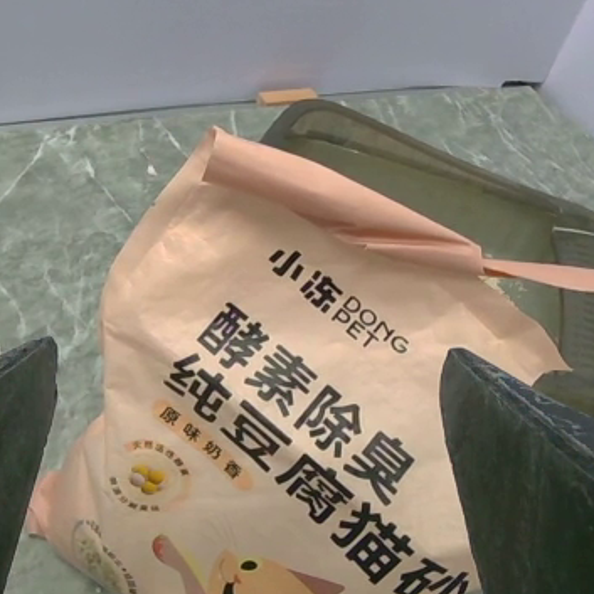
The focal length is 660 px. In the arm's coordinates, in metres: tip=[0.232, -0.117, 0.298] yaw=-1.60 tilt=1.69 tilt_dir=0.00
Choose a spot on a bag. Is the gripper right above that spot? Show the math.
Bag: pixel (259, 493)
Where the gripper would land: below the image
Offset right in the image ~ 0.027 m
Offset up in the image ~ 0.047 m
Image right, in the arm's axes = (cos(yaw), sin(yaw)) = (cos(-1.60), sin(-1.60)) = (-0.029, -1.000)
Image up, in the arm's axes = (-sin(yaw), cos(yaw)) = (1.000, -0.029)
Move = offset right * image right + offset up * image up = 0.027 * (-0.029, -1.000) + 0.047 * (1.000, -0.029) = (0.046, -0.028) m
Goal = tip + move = (0.232, -0.117) + (0.046, -0.028) = (0.278, -0.145) m
Distance to move = sqrt(0.046**2 + (-0.028)**2) = 0.054 m
Lined up (within 0.02 m)? 0.054 >= 0.02, so no
